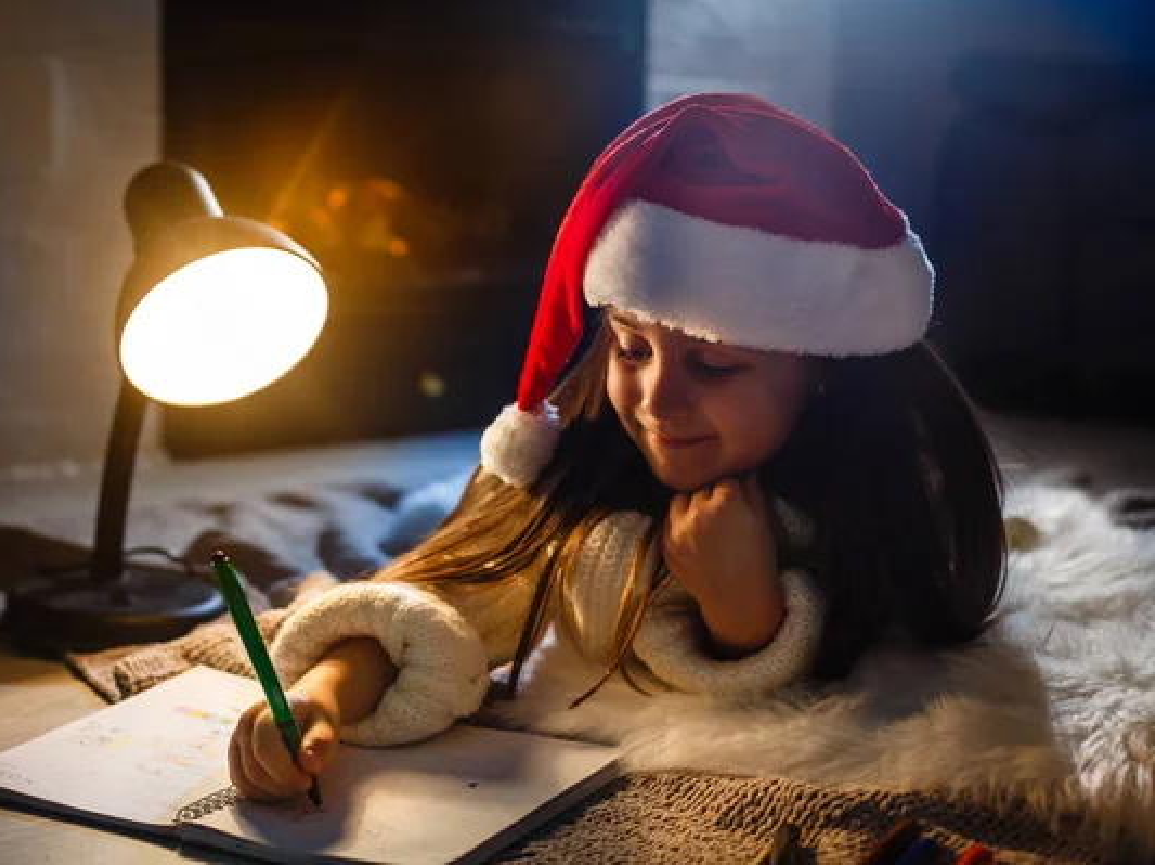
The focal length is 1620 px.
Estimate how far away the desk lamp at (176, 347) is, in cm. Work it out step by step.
Endpoints: (189, 165), (47, 648)
Actual size ~ 39.5 cm
Size in pixels = sqrt((189 - 47)**2 + (648 - 165)**2) = 503 px
Depth = focal length * actual size / size in pixels = 1620 * 39.5 / 503 = 127.2 cm
